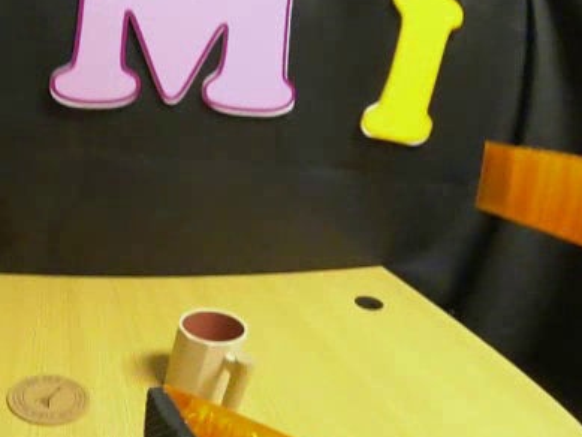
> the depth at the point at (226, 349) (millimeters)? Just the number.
488
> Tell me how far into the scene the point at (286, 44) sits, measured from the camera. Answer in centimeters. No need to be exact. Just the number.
66
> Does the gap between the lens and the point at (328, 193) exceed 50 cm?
yes
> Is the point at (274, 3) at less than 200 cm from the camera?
yes
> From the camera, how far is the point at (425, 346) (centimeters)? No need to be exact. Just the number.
75
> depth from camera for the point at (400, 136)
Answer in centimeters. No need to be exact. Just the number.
84
